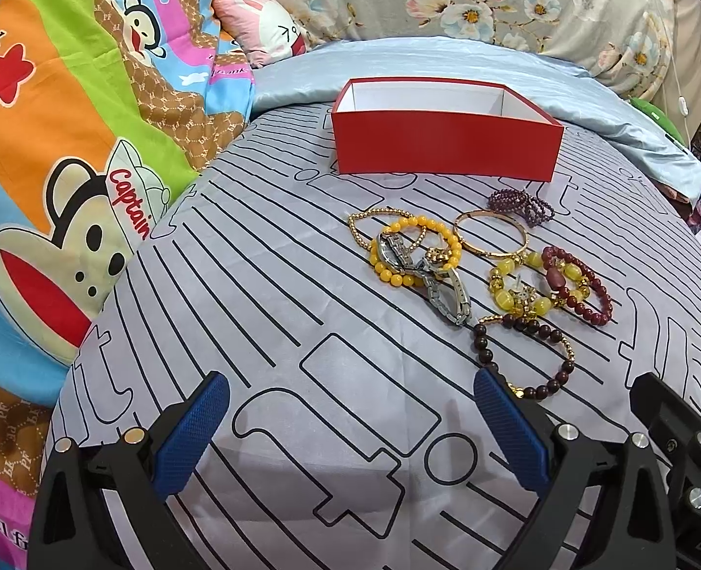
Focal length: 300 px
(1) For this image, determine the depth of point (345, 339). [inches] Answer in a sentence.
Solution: It's 6.6 inches away.
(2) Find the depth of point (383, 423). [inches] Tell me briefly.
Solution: 5.2 inches from the camera.
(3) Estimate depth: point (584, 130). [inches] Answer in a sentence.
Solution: It's 14.8 inches away.
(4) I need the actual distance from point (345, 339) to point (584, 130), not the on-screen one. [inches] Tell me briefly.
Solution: Estimated: 23.0 inches.
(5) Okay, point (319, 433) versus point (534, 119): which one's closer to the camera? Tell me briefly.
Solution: Looks like point (319, 433).
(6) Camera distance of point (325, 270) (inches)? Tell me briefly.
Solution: 8.0 inches or so.
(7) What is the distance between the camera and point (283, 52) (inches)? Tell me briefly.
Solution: Depth: 30.9 inches.
